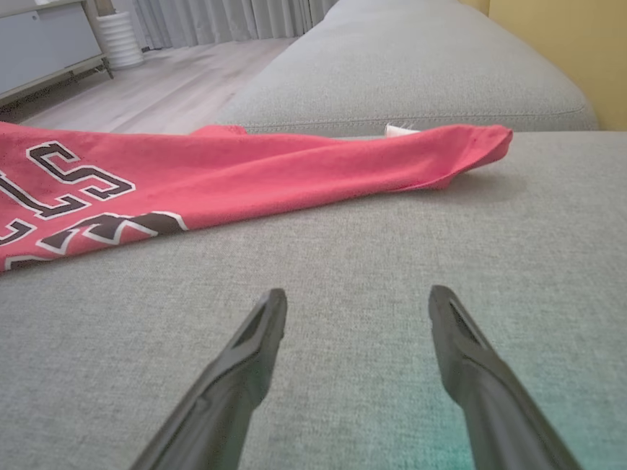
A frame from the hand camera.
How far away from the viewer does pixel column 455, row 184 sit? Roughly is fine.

Approx. 21cm.

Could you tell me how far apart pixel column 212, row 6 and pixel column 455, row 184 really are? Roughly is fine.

Approx. 381cm.

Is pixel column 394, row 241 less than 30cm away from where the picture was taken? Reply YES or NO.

YES.

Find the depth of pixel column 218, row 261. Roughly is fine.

Approx. 18cm.

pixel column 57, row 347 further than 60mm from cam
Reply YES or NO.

YES.

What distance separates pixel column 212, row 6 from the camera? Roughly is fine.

Approx. 335cm.

